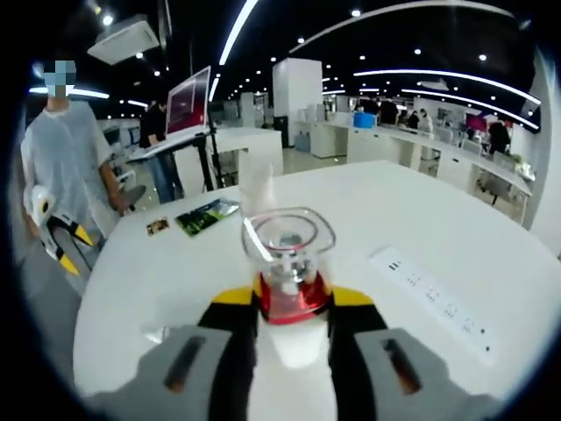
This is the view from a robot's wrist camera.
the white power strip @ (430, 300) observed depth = 18.1 centimeters.
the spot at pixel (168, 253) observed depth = 29.2 centimeters.
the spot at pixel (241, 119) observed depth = 497.4 centimeters.
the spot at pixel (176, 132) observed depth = 62.3 centimeters.
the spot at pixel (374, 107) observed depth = 435.4 centimeters.
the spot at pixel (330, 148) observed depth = 373.8 centimeters.
